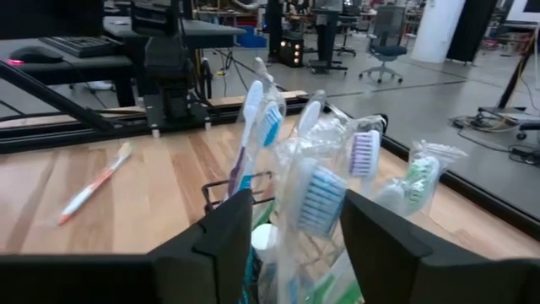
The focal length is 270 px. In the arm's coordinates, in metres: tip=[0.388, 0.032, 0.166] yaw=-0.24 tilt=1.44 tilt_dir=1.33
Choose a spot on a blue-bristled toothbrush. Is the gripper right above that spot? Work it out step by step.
Blue-bristled toothbrush: pixel (321, 187)
Where the gripper would land: (296, 199)
Gap right in the picture ≈ 0.008 m
Gap up in the picture ≈ -0.004 m
Picture right, in the arm's axes = (cos(yaw), sin(yaw)) = (cos(-0.24), sin(-0.24)) = (0.971, -0.238)
Picture up, in the arm's axes = (-sin(yaw), cos(yaw)) = (0.238, 0.971)
Move = gap right × picture right + gap up × picture up = 0.008 × (0.971, -0.238) + (-0.004) × (0.238, 0.971) = (0.007, -0.006) m
Goal = tip + move = (0.388, 0.032) + (0.007, -0.006) = (0.395, 0.026) m
Length of the move = √(0.007² + (-0.006)²) = 0.009 m
Lined up (within 0.02 m)? 0.009 < 0.02, so yes
